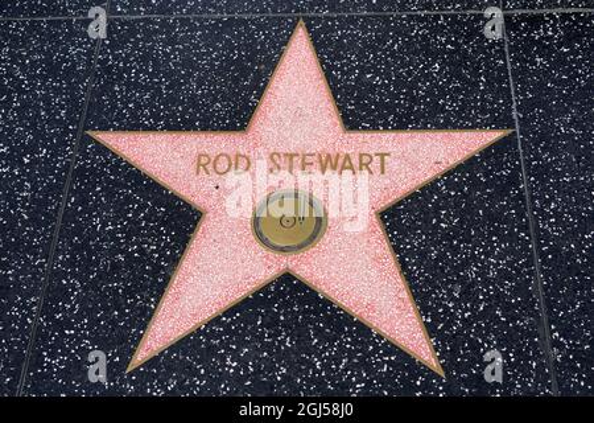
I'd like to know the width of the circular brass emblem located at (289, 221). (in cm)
~14.7 centimetres.
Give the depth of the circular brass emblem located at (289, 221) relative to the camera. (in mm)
~1897 millimetres.
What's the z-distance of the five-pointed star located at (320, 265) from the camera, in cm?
~186.5 centimetres.
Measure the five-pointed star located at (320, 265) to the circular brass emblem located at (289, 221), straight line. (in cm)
~10.8 centimetres.
